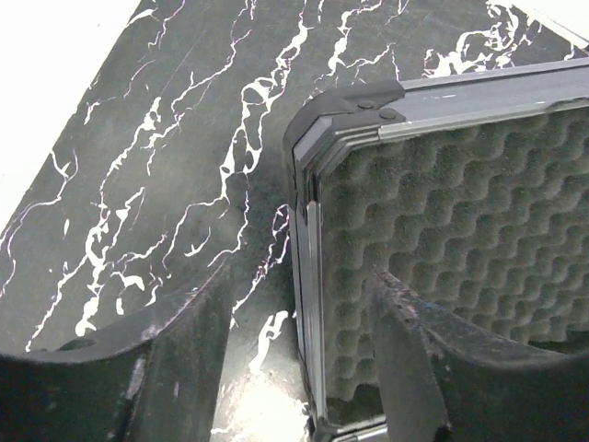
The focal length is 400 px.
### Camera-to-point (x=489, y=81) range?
Approximately 15.1 cm.

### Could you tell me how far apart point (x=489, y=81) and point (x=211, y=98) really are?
Close to 21.5 cm.

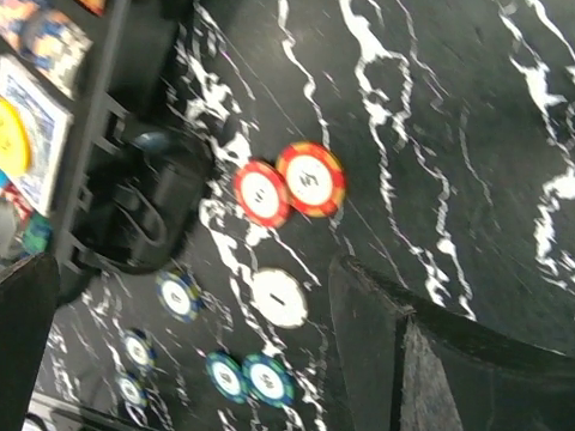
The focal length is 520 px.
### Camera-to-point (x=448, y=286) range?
Approximately 25.7 cm.

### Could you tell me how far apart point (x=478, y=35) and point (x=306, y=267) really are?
Close to 15.0 cm.

